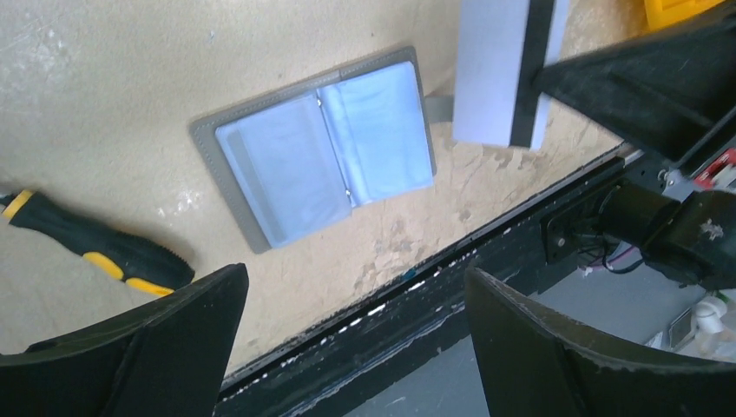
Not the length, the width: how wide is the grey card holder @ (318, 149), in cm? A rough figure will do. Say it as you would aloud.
ten centimetres
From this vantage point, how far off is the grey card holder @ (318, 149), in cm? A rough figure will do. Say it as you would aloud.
twenty-six centimetres
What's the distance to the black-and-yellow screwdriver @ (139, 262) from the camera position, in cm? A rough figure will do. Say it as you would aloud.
twenty-two centimetres
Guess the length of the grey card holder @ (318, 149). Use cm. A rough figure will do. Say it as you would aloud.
fifteen centimetres
